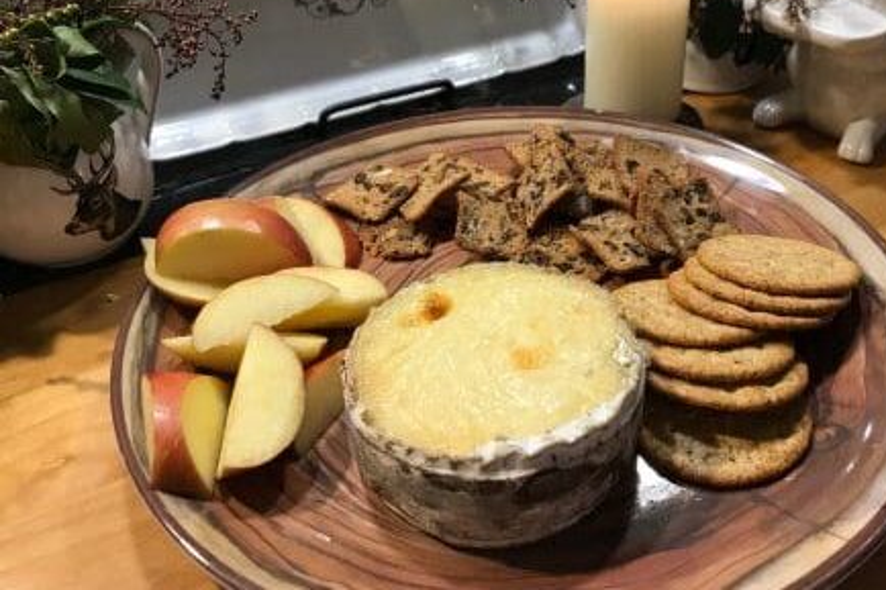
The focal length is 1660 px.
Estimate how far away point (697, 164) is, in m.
0.890
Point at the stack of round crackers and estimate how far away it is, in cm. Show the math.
Pixel: (733, 356)
Edges: (695, 482), (772, 237)
Size in pixels = √((772 - 695)² + (482 - 237)²) = 257 px
True size ≈ 11.2 cm
Depth = focal length · true size / size in pixels = 1660 · 11.2 / 257 = 72.3 cm
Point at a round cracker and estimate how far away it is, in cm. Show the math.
Pixel: (725, 444)
Edges: (640, 444), (809, 444)
Size in pixels = 809 - 640 = 169 px
True size ≈ 7.3 cm
Depth = focal length · true size / size in pixels = 1660 · 7.3 / 169 = 71.7 cm
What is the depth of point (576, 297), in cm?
72.4
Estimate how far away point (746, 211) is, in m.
0.855
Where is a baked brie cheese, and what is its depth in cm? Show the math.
Pixel: (495, 403)
Edges: (350, 431), (642, 370)
Size in pixels = √((642 - 350)² + (431 - 370)²) = 298 px
True size ≈ 12.2 cm
Depth = focal length · true size / size in pixels = 1660 · 12.2 / 298 = 68.0 cm
